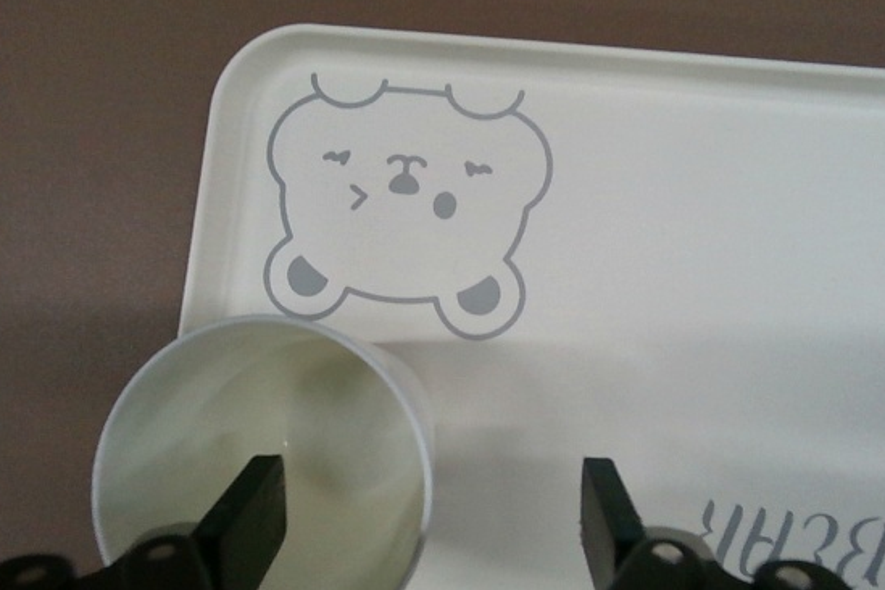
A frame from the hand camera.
up/down move to align with the tray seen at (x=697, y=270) (tool frame): Up: 0.056 m
the tray range from camera: 0.216 m
offset from gripper axis to the white cup: Left: 0.056 m / up: 0.025 m
the white cup ahead of fingertips along the tool axis: 0.018 m
lateral correction for the tray: Right
